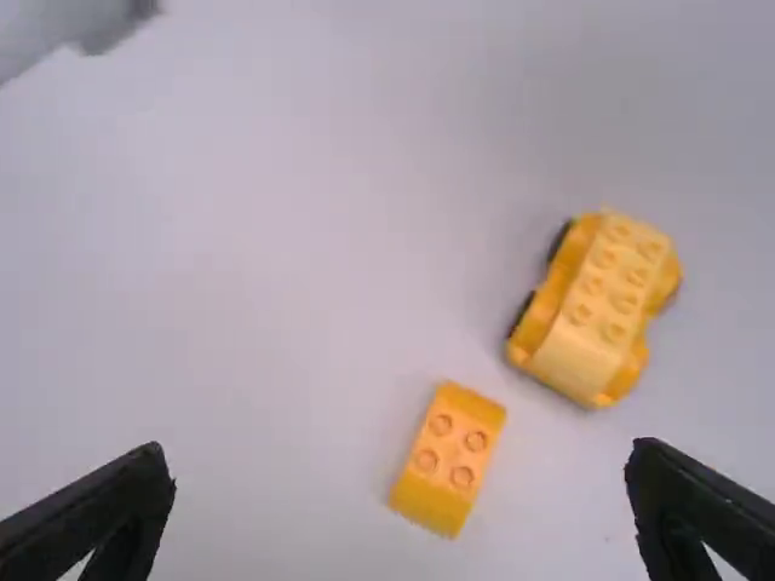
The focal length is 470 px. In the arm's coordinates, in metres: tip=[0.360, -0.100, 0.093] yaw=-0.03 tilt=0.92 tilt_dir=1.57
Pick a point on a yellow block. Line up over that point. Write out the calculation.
Yellow block: at (434, 493)
Spot straight below the gripper: (412, 499)
Error right in the picture ≈ 0.009 m
Error up in the picture ≈ 0.002 m
Picture right, in the arm's axes = (cos(yaw), sin(yaw)) = (cos(-0.03), sin(-0.03)) = (1.000, -0.030)
Picture up, in the arm's axes = (-sin(yaw), cos(yaw)) = (0.030, 1.000)
Move = error right * picture right + error up * picture up = 0.009 * (1.000, -0.030) + 0.002 * (0.030, 1.000) = (0.009, 0.002) m
Target = tip + move = (0.360, -0.100) + (0.009, 0.002) = (0.369, -0.098) m
Distance to move = sqrt(0.009^2 + 0.002^2) = 0.009 m
Lined up to begin with (within 0.02 m)? 0.009 < 0.02, so yes
